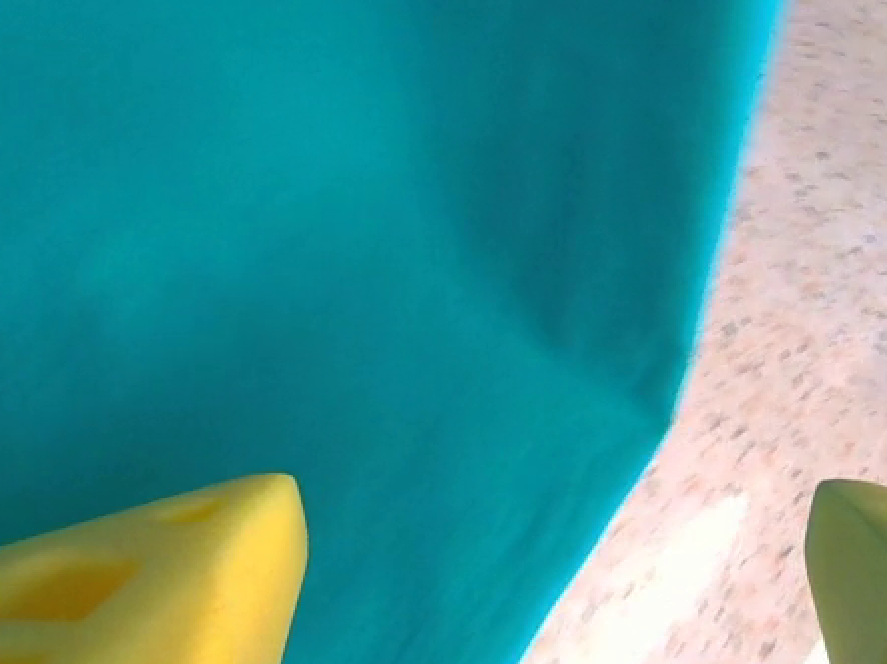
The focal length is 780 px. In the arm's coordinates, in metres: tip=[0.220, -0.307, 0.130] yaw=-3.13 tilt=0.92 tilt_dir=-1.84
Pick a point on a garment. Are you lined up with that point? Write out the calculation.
Garment: pixel (333, 74)
Going straight down, the gripper lands at: (404, 539)
Offset right in the image ~ -0.031 m
Offset up in the image ~ 0.127 m
Image right, in the arm's axes = (cos(yaw), sin(yaw)) = (cos(-3.13), sin(-3.13)) = (-1.000, -0.012)
Image up, in the arm's axes = (-sin(yaw), cos(yaw)) = (0.012, -1.000)
Move = offset right * image right + offset up * image up = -0.031 * (-1.000, -0.012) + 0.127 * (0.012, -1.000) = (0.033, -0.127) m
New position = tip + move = (0.220, -0.307) + (0.033, -0.127) = (0.253, -0.434) m
Distance to move = sqrt(0.033**2 + (-0.127)**2) = 0.131 m
Lined up (within 0.02 m)? 0.131 >= 0.02, so no
